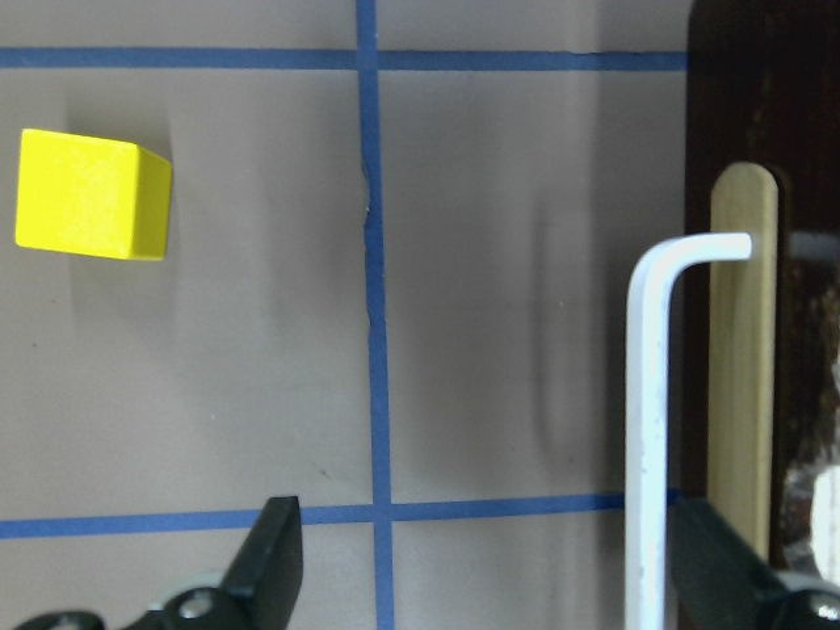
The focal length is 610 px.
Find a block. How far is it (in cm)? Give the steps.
Location: (92, 197)
Edge pixels: (85, 254), (100, 139)
Size in pixels = √((100 - 85)² + (254 - 139)²) = 116 px
Actual size ≈ 5.0 cm
Distance = focal length · actual size / size in pixels = 610 · 5.0 / 116 = 26.3 cm
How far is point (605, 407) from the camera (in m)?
0.35
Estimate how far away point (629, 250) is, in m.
0.34
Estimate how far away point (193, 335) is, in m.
0.33
